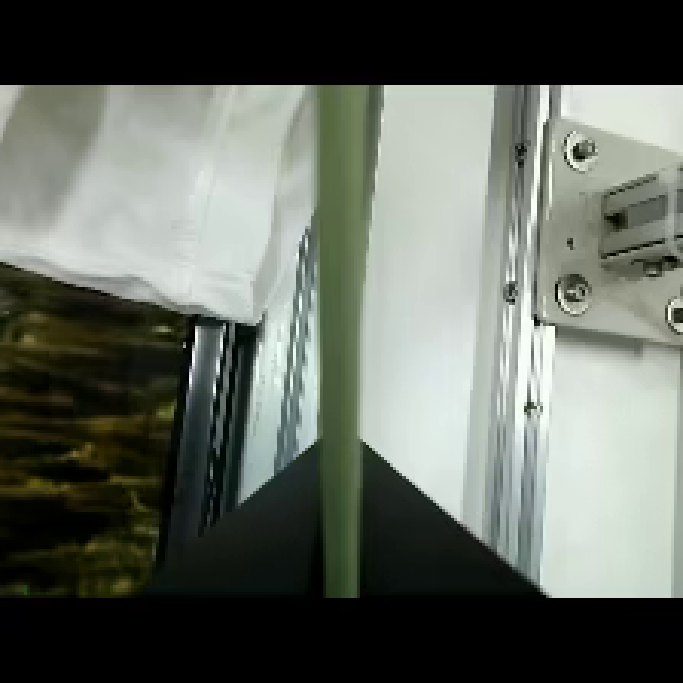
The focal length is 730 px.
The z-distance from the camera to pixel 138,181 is 27.8 centimeters.
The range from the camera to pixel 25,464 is 26.2 centimeters.
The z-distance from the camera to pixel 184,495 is 28.5 centimeters.
